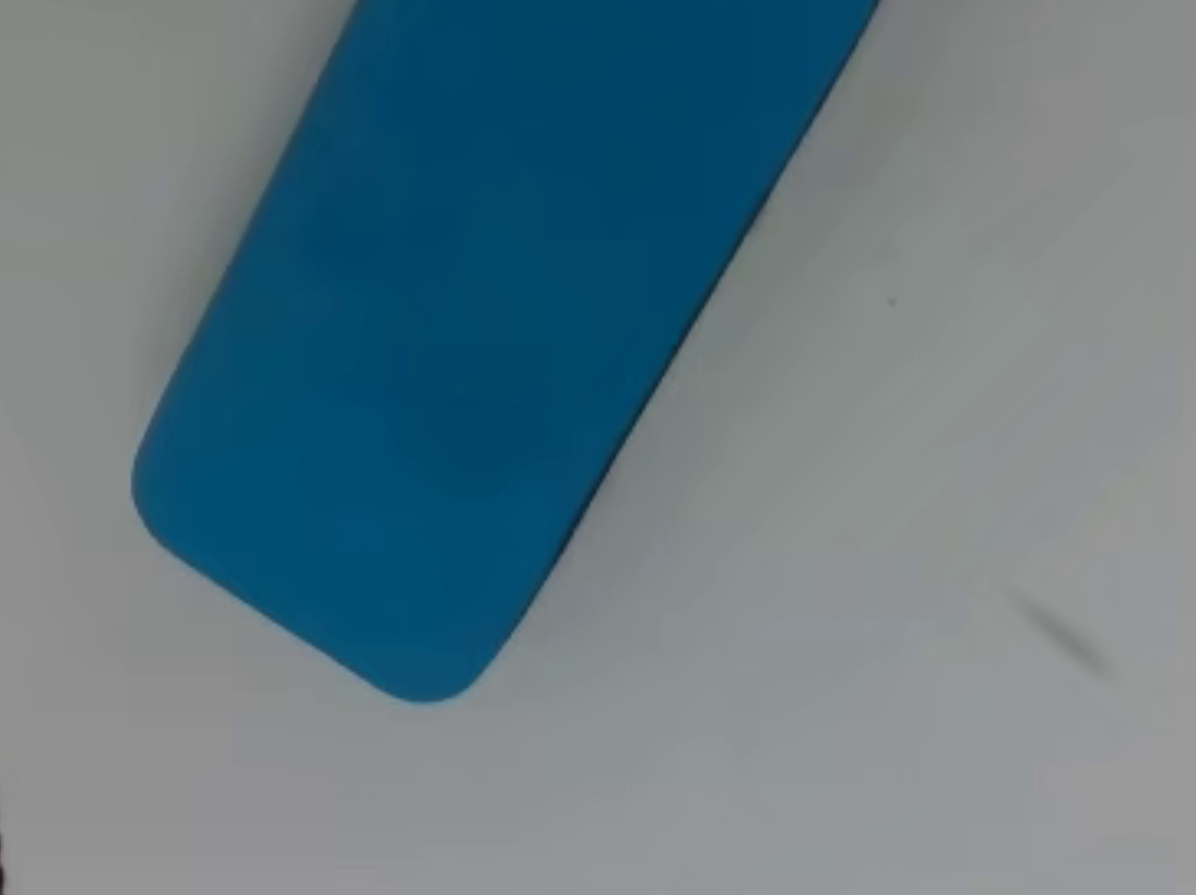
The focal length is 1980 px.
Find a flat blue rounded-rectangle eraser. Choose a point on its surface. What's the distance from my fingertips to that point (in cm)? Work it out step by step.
Where the fingertips would meet: pixel (619, 789), depth ≈ 12.4 cm
Flat blue rounded-rectangle eraser: pixel (509, 208), depth ≈ 22.6 cm
Ahead = object depth − fingertip depth = 22.6 − 12.4 = 10.2 cm
Right of the fingertips ≈ -1.0 cm
Down from the fingertips ≈ -4.1 cm
Total distance = √(ahead² + right² + down²) = √(10.2² + (-1.0)² + (-4.1)²) = 11.0 cm
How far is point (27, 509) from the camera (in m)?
0.274
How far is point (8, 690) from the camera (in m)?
0.283
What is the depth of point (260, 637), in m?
0.270
